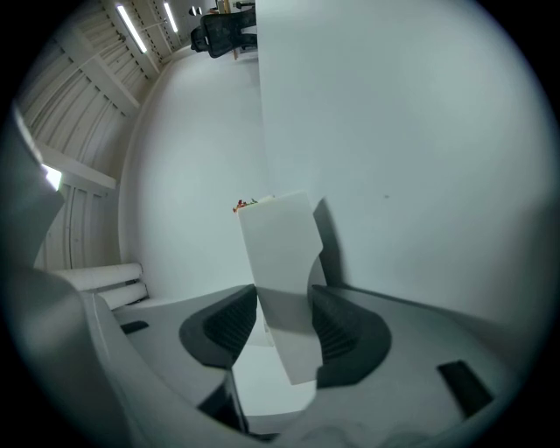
Q1. How long would a straight line from the point @ (280, 254) to pixel (244, 274) be in mm?
A1. 967

Q2. Give the depth of the point @ (280, 254) relative to the camera. Answer in mm.
A2. 105

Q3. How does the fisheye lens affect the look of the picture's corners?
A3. The corners are dark because the view is cut off in a rounded shape.

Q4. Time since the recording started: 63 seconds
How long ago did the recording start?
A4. The recording started 63 seconds ago.

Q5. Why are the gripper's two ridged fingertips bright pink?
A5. They aren't pink; they're dark grey or black.

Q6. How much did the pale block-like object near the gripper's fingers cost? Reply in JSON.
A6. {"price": null, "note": "can't tell from the photo"}

